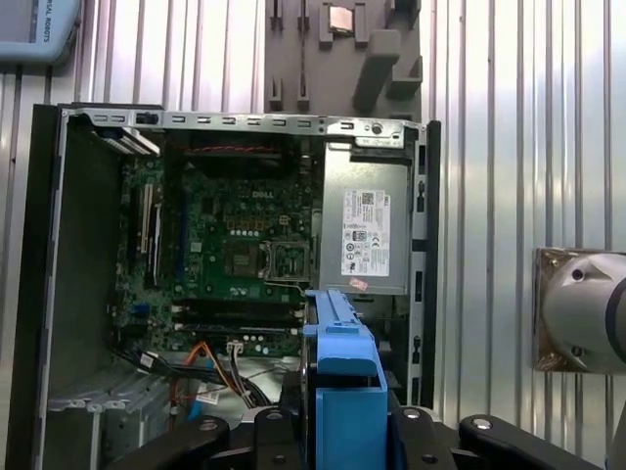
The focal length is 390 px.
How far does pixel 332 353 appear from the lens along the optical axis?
0.401 ft

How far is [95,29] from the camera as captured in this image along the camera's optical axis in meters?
0.523

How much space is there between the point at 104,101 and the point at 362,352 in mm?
539

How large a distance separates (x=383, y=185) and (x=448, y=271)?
21.2 cm

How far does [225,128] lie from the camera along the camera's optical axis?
1.110 ft

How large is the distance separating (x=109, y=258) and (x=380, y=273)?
0.330m

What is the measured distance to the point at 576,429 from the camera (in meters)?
0.498

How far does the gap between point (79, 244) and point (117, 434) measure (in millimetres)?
185

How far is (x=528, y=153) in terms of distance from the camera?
516 mm

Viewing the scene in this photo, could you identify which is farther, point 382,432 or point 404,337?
point 404,337

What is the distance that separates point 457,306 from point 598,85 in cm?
36.0

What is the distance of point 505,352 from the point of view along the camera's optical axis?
0.502 metres

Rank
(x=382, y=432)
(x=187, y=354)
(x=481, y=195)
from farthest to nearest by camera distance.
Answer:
(x=481, y=195)
(x=187, y=354)
(x=382, y=432)

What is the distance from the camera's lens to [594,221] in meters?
0.512

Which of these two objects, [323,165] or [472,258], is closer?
[323,165]

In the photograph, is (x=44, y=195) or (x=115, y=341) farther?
(x=115, y=341)

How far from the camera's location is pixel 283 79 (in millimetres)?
511

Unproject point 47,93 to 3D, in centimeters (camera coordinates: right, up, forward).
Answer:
(-35.6, 19.8, 51.6)

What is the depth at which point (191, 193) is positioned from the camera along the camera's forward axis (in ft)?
1.614

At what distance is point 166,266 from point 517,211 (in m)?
0.450

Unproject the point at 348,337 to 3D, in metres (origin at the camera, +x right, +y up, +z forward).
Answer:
(0.013, -0.034, 0.136)

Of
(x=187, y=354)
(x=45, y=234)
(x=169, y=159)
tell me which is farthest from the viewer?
(x=187, y=354)

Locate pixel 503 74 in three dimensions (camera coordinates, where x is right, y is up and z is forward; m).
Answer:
(0.261, 0.226, 0.523)
